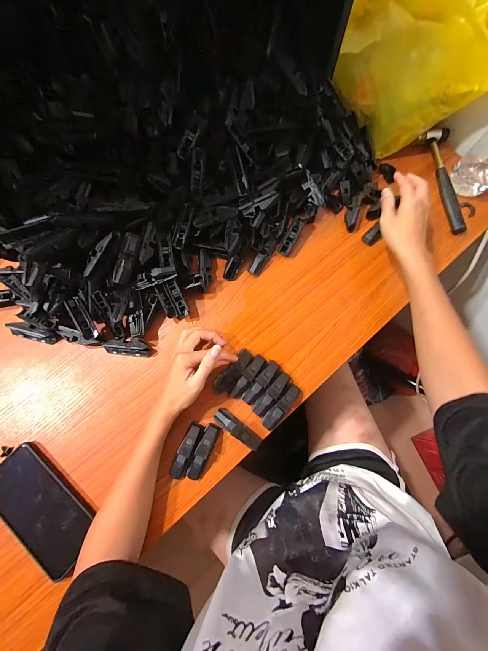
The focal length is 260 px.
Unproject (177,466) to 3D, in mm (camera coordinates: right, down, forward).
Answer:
(-89, 187, 344)

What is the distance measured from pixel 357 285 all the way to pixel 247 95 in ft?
1.134

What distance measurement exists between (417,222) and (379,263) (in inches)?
3.37

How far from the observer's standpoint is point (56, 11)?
1.030 feet

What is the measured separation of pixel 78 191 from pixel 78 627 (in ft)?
1.600

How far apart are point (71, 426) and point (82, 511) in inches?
4.35

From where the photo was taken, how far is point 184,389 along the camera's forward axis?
32.9 cm

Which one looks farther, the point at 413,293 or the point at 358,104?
the point at 358,104

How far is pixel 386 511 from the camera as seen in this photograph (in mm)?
425

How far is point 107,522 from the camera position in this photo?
11.82 inches

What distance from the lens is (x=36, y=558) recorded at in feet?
1.070

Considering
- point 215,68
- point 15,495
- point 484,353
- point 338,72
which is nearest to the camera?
point 15,495

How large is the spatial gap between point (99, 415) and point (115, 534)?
0.496 feet

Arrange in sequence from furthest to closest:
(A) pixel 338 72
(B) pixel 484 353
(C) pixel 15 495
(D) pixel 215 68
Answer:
(B) pixel 484 353
(A) pixel 338 72
(D) pixel 215 68
(C) pixel 15 495

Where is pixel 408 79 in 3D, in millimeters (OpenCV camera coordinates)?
(258, -387, 407)

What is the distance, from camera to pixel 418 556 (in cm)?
24.4

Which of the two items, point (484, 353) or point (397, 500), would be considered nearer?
point (397, 500)

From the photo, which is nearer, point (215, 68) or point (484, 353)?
point (215, 68)

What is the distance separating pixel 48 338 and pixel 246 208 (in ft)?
1.215

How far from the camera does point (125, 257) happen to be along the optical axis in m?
0.361

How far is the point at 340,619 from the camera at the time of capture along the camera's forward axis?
225 millimetres

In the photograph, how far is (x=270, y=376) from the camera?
374 millimetres

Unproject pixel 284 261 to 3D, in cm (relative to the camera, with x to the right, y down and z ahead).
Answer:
(7.0, -11.1, 44.7)
